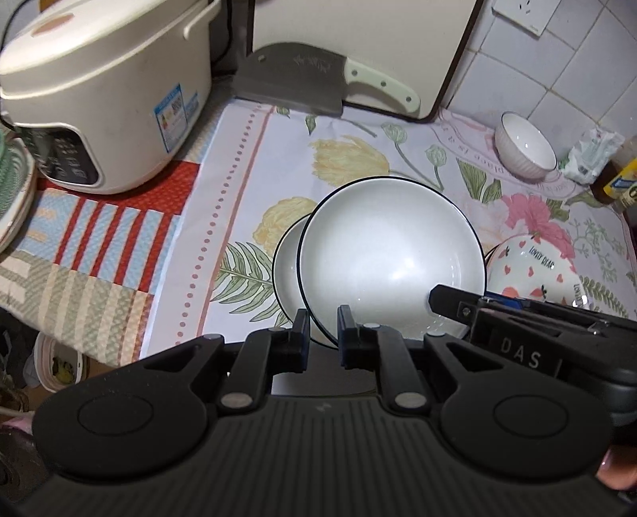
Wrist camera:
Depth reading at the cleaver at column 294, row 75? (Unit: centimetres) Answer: 34.0
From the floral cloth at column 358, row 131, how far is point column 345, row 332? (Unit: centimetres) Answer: 32.2
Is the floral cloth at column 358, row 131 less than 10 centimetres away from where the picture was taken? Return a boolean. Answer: False
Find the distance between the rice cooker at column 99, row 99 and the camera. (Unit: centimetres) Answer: 16.6
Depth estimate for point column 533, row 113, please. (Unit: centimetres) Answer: 38.6
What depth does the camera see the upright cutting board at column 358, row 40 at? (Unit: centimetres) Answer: 30.7
